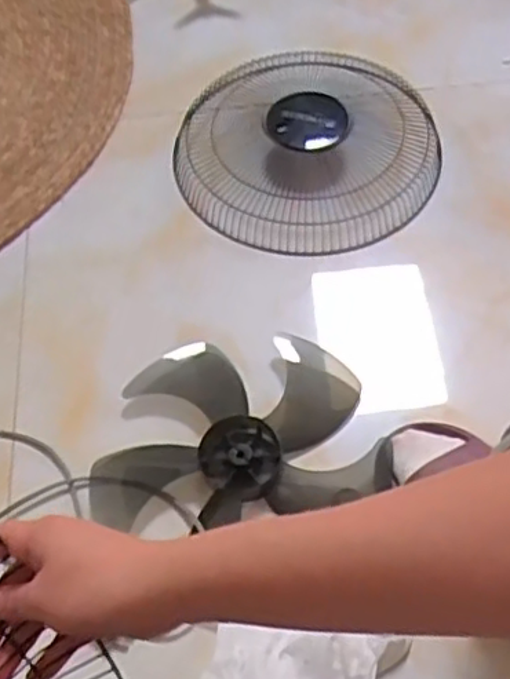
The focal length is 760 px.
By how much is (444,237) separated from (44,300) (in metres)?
0.446

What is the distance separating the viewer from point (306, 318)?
0.803m

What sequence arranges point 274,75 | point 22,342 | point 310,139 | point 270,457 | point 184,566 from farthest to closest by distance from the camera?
point 274,75, point 310,139, point 22,342, point 270,457, point 184,566

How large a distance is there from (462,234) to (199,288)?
0.303 meters

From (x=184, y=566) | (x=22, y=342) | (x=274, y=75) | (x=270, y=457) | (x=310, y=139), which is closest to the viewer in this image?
(x=184, y=566)

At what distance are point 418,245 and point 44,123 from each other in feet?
1.638

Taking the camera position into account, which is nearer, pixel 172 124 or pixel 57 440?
pixel 57 440

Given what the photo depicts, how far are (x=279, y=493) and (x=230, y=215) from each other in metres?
0.335

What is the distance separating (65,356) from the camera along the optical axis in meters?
0.804

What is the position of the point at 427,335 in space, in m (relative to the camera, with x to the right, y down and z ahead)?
(0.189, -0.004, 0.819)

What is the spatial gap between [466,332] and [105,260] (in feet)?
1.354

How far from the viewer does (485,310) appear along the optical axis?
32.50 inches

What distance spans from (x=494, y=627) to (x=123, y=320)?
1.948ft

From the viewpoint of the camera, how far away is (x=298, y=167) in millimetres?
918

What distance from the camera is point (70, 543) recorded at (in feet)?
1.288

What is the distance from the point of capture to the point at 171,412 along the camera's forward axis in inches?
30.37

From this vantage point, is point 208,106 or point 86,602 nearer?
point 86,602

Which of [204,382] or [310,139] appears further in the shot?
[310,139]

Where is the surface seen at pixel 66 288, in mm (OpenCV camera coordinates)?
(-205, -55, 870)

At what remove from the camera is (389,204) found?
34.21 inches

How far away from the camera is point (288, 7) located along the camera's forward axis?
110.9 cm

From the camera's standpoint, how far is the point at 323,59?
102.8 cm

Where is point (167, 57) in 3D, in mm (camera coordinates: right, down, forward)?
(-112, -368, 1039)
